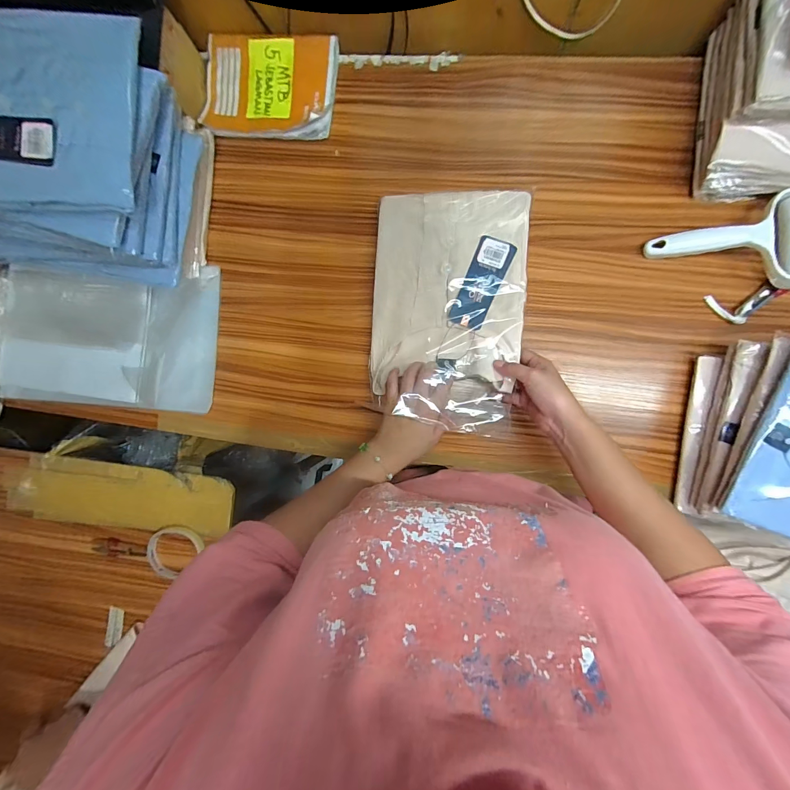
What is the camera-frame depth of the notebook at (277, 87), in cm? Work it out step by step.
Opposite edges: (205, 87), (335, 87)
Physical size parallel to the image plane ≈ 19.7 cm
Apparent size = 335 - 205 = 130 px
Focal length ≈ 350 px
Depth = focal length × physical size / apparent size = 350 × 19.7 / 130 = 53.0 cm
